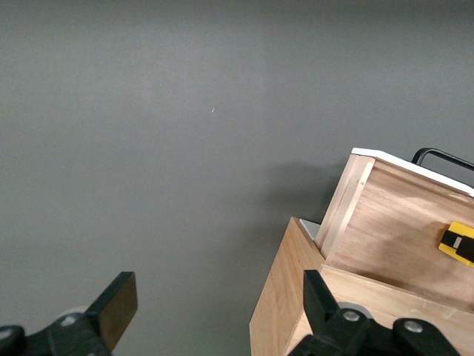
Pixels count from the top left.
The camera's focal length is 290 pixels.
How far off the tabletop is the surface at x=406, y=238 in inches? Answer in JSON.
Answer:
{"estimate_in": 5.1}
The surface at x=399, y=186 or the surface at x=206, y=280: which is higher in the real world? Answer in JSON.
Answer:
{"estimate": "surface at x=399, y=186"}
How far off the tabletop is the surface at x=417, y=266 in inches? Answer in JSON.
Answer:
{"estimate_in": 5.2}
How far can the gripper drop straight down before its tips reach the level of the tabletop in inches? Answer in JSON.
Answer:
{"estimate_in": 15.7}
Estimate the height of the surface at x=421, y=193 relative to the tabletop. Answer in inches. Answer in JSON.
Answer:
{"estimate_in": 5.2}
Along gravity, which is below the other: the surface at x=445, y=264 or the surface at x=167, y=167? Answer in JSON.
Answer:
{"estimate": "surface at x=167, y=167"}
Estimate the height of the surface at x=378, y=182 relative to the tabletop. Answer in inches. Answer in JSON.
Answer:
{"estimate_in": 5.1}
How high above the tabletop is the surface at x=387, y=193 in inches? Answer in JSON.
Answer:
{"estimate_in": 5.1}
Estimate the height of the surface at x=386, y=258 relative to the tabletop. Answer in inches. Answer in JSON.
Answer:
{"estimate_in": 5.1}
